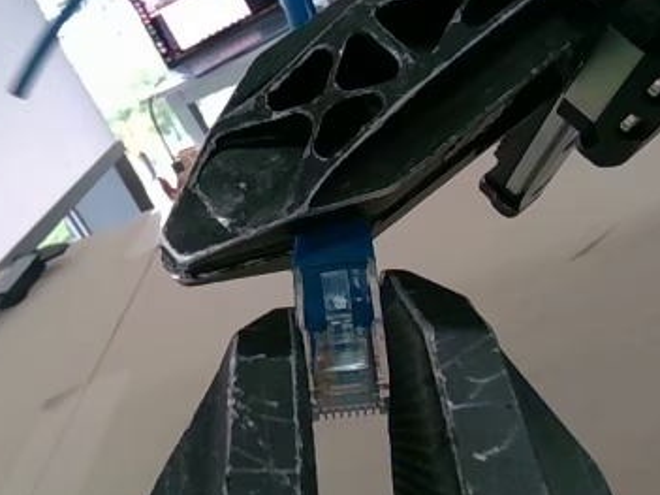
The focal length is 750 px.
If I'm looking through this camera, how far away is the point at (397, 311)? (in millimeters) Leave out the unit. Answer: 88
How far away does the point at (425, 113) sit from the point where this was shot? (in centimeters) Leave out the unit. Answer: 10.0
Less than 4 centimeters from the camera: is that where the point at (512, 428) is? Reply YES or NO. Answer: NO
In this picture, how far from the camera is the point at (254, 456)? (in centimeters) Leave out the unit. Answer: 6.5
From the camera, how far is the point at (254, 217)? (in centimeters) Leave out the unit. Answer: 9.5
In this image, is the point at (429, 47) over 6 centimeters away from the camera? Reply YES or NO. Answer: YES
